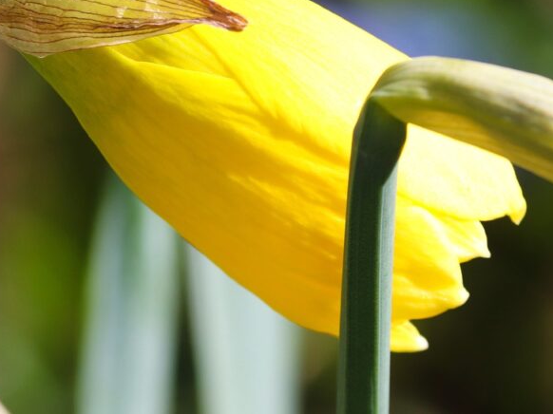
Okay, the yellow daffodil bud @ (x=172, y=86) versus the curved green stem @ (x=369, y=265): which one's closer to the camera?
The curved green stem is the nearer one.

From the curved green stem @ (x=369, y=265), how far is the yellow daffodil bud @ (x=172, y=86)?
It comes to 3 cm.

